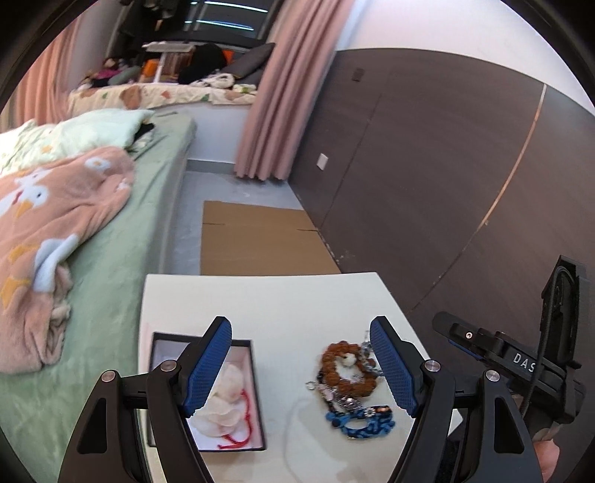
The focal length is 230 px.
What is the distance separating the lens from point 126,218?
36.4 cm

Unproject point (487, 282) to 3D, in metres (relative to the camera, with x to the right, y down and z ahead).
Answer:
(0.546, 0.070, 0.497)

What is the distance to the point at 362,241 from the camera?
1022 mm

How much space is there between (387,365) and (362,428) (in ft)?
0.71

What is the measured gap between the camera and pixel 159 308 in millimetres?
261

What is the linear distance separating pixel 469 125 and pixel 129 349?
3.250ft

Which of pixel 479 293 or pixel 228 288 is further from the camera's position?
pixel 479 293

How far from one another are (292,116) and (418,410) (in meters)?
1.67

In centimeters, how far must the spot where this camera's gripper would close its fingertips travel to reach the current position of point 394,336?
5.8

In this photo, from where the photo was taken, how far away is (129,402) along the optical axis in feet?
0.17

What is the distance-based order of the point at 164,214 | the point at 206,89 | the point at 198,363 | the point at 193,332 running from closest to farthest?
the point at 198,363, the point at 193,332, the point at 164,214, the point at 206,89

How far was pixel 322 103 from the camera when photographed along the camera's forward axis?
4.341 feet

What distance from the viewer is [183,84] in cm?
113.5

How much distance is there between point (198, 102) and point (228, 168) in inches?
22.77

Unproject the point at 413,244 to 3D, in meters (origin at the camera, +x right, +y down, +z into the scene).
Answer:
(0.418, -0.050, 0.763)

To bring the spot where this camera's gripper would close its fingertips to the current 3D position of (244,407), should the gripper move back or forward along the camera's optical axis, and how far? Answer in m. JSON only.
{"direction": "forward", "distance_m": 0.072}

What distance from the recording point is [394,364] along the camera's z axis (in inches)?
3.01

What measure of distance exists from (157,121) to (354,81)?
1.13 meters

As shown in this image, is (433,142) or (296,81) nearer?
(433,142)

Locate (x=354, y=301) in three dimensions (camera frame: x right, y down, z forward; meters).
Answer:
(0.097, 0.076, 0.394)

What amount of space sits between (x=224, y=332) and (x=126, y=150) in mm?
783

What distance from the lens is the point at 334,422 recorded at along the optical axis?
21.9 centimetres

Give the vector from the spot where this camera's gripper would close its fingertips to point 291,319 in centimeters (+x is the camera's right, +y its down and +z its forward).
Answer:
(-1.1, 5.5, 19.6)

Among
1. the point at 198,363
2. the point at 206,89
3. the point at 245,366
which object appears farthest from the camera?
the point at 206,89

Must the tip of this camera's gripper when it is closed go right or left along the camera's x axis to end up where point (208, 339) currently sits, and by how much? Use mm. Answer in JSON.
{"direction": "left", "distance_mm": 40}

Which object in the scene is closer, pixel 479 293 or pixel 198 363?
pixel 198 363

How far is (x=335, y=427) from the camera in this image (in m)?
0.22
